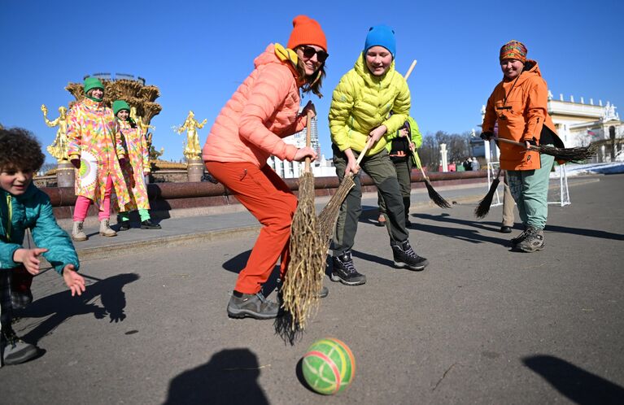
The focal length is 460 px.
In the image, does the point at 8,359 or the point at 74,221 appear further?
the point at 74,221

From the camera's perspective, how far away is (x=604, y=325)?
2705mm

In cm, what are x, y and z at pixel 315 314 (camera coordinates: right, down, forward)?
(2, 70, 291)

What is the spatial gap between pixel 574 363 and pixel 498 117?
12.8 ft

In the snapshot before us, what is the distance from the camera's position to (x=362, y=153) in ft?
13.0

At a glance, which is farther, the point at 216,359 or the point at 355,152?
the point at 355,152

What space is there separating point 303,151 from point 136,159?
18.9 ft

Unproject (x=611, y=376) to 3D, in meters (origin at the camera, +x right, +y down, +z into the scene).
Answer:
(1.34, 0.78, 2.07)

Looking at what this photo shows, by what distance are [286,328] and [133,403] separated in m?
1.03

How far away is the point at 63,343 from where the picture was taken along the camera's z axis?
9.35ft

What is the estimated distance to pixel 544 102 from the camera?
16.3 feet

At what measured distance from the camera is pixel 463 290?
362 cm

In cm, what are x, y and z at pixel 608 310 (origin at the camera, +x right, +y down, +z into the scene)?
(191, 69, 298)

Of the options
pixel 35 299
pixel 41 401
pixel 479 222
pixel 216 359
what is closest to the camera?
pixel 41 401

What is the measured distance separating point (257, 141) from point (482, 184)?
76.1 feet

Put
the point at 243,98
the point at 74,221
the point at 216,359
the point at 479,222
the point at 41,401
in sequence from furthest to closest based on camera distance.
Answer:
the point at 479,222 → the point at 74,221 → the point at 243,98 → the point at 216,359 → the point at 41,401

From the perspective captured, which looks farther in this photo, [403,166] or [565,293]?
[403,166]

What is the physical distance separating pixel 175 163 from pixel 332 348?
2330 cm

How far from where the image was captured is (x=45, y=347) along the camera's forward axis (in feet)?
9.19

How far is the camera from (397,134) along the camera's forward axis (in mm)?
7480

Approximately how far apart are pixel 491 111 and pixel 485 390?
444cm

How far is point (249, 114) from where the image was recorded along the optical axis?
288 cm

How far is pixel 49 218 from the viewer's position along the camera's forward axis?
2877 millimetres
